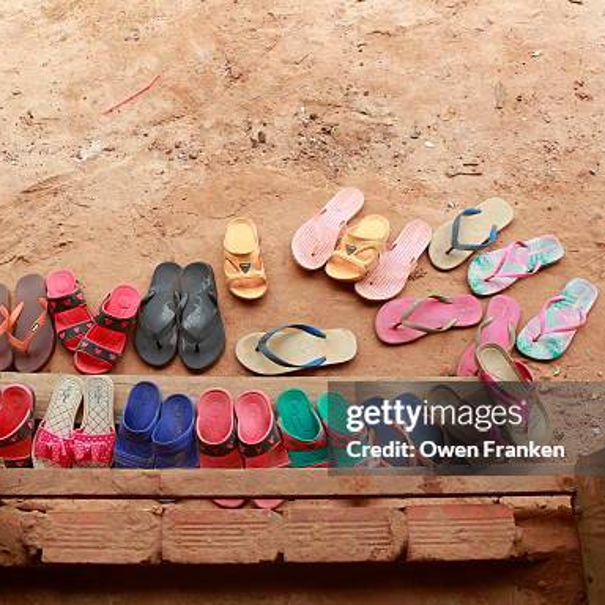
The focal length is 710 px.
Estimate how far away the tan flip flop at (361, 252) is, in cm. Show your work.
Edges: (378, 214), (341, 281)
Physical span ≈ 33.8 cm
Span in pixels = √((378 − 341)² + (281 − 214)²) = 77 px
Distance = focal length × physical span ÷ span in pixels = 710 × 33.8 ÷ 77 = 311.7 cm
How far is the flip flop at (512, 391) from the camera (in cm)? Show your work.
Edges: (489, 343), (539, 444)
Physical span ≈ 41.1 cm
Span in pixels = √((539 − 489)² + (444 − 343)²) = 113 px
Distance = focal length × physical span ÷ span in pixels = 710 × 41.1 ÷ 113 = 258.2 cm
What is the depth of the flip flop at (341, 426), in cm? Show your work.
Edges: (332, 390), (352, 466)
Physical span ≈ 28.2 cm
Span in pixels = √((352 − 332)² + (466 − 390)²) = 79 px
Distance = focal length × physical span ÷ span in pixels = 710 × 28.2 ÷ 79 = 253.4 cm
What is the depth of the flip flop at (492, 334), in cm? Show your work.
Edges: (512, 297), (472, 376)
Physical span ≈ 36.1 cm
Span in pixels = √((512 − 472)² + (376 − 297)²) = 89 px
Distance = focal length × physical span ÷ span in pixels = 710 × 36.1 ÷ 89 = 288.0 cm
